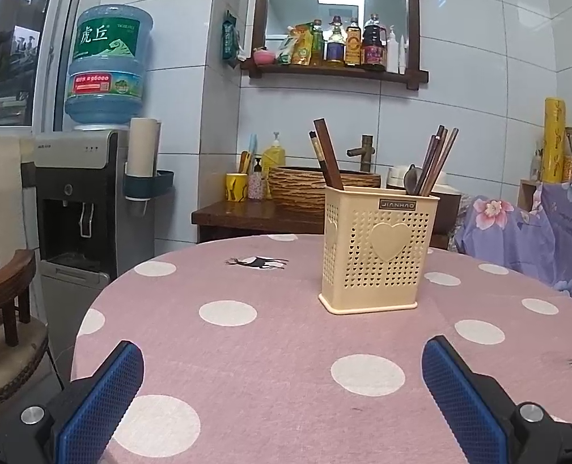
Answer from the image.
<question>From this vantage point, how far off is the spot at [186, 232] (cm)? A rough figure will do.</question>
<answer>I'd say 116 cm.</answer>
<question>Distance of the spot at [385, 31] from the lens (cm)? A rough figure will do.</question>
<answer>Estimated at 120 cm.</answer>
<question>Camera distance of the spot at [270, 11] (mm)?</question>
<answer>The spot at [270, 11] sits about 1338 mm away.</answer>
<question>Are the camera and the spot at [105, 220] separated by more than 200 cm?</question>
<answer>no</answer>
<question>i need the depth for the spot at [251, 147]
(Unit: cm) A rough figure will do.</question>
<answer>I'd say 142 cm.</answer>
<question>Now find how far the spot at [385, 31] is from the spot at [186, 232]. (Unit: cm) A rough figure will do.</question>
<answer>I get 110 cm.</answer>
